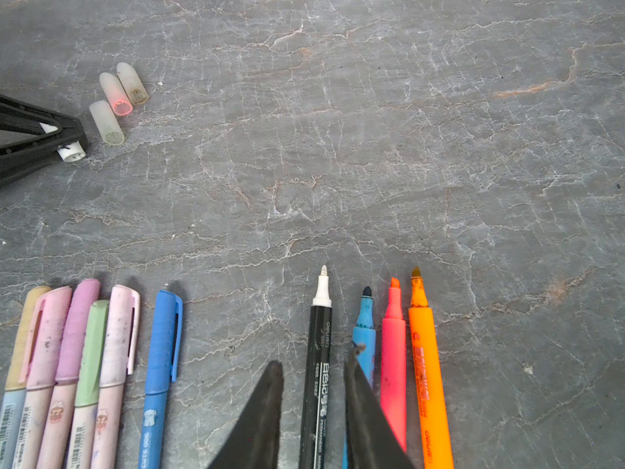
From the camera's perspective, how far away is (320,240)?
20.7 centimetres

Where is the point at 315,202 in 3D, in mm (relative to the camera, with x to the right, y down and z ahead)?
(3, -25, 217)

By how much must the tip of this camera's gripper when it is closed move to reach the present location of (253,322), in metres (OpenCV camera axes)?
(-0.041, 0.009, 0.091)

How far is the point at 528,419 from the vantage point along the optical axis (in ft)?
0.559

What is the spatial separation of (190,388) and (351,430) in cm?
14.0

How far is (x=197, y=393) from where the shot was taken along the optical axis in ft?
0.569

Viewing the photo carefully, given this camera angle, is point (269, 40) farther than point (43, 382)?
Yes

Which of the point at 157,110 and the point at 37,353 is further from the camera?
the point at 157,110

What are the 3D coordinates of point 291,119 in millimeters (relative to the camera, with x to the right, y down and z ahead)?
(-19, -101, 244)

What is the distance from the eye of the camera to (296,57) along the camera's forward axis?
0.269 meters

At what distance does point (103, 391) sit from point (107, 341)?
2.7 centimetres

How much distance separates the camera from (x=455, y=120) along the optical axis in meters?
0.244

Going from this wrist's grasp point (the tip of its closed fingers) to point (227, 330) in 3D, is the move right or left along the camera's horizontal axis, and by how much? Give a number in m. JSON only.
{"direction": "left", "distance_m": 0.059}

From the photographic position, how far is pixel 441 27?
0.284m

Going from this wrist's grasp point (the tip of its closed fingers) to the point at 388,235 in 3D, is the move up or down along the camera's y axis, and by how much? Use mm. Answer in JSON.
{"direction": "up", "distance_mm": 48}

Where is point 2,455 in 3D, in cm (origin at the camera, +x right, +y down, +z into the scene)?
(-18.0, 12.0, 15.4)

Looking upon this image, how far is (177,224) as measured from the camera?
21.0 cm

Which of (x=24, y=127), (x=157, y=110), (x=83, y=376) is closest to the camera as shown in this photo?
(x=83, y=376)

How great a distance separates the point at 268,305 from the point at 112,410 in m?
0.111

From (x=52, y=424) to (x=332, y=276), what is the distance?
19.3 cm

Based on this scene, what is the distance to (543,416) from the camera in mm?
171

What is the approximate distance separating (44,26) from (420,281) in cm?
45.4

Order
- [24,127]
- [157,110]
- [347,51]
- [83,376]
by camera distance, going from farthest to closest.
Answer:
[347,51]
[157,110]
[24,127]
[83,376]

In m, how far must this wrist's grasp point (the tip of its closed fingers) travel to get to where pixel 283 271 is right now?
0.108

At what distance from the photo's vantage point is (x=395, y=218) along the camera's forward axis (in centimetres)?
21.3

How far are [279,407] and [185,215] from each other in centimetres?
16.5

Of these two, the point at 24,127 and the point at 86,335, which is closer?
the point at 86,335
